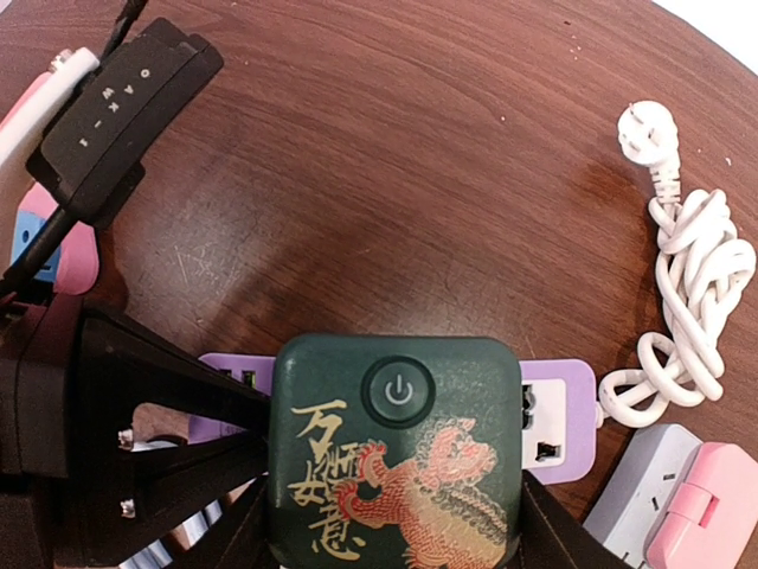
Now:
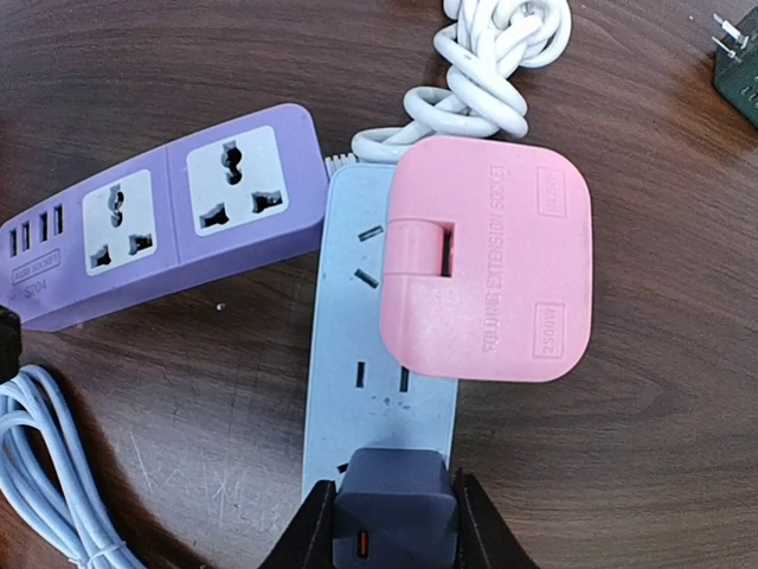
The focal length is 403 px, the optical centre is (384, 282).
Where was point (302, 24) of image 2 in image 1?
[533, 205]
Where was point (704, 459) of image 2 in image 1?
out of view
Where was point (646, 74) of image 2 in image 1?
out of view
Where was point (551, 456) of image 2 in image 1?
out of view
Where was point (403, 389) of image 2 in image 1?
out of view
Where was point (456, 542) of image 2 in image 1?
on the gripper
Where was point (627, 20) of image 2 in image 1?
out of view
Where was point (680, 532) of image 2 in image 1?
out of view
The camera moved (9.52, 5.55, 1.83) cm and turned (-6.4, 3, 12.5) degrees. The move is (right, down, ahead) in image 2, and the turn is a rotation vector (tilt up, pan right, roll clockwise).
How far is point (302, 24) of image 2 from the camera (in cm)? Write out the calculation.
Match in image 1: (533, 205)
Lens distortion: too large to triangulate
Estimated depth ~ 17.2 cm
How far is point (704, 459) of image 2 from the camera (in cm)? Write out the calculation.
Match in image 1: out of view, so can't triangulate
Estimated depth ~ 14.4 cm
